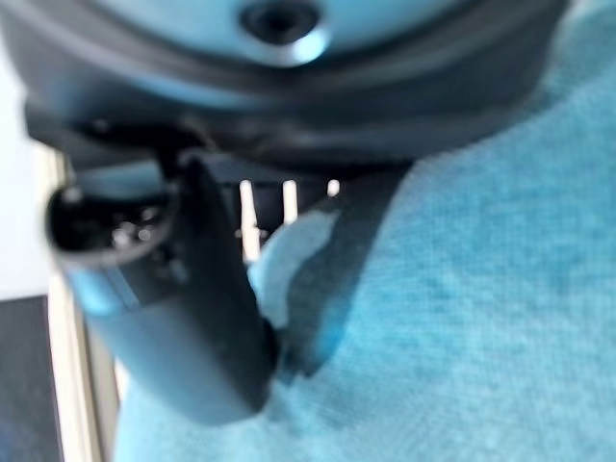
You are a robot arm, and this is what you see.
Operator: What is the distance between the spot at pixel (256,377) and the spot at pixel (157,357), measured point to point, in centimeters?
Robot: 3.2
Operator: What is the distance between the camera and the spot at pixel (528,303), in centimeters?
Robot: 6.3
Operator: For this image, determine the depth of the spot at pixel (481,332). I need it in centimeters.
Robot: 6.8
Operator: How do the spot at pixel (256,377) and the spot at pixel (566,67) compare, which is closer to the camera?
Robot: spot at pixel (566,67)
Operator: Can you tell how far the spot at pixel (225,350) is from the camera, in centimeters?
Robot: 7.6
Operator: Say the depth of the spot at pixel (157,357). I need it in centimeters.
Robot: 6.9
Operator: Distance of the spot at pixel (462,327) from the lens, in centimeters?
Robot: 7.1
